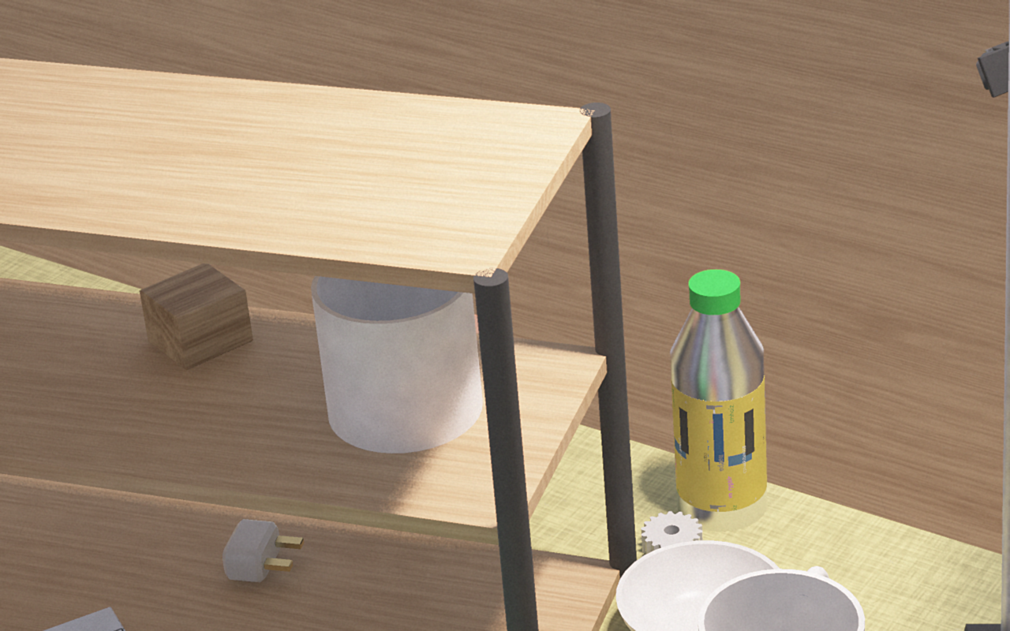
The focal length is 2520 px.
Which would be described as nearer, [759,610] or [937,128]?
[759,610]

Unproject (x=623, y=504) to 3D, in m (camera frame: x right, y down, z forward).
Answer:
(0.069, 0.110, 1.470)

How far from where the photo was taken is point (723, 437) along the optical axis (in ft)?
4.92

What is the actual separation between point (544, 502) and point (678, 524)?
0.316 feet

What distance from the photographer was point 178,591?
1511mm

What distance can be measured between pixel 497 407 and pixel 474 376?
126mm

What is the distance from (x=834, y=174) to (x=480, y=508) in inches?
75.92

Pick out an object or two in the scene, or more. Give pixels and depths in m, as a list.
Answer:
- block (196, 315): 1.424 m
- charger (256, 550): 1.500 m

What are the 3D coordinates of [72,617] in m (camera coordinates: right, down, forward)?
(-0.257, 0.180, 1.496)

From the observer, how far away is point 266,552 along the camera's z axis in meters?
1.51

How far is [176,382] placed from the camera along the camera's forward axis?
1425 mm

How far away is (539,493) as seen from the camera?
4.332ft

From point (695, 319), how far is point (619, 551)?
0.474 ft

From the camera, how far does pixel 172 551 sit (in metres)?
1.54

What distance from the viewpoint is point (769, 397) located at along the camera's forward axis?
2.76 metres

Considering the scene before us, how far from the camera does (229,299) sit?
1434 millimetres

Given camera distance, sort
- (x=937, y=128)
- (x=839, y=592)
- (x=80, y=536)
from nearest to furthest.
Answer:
(x=839, y=592) → (x=80, y=536) → (x=937, y=128)

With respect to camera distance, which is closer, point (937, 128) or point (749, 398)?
point (749, 398)
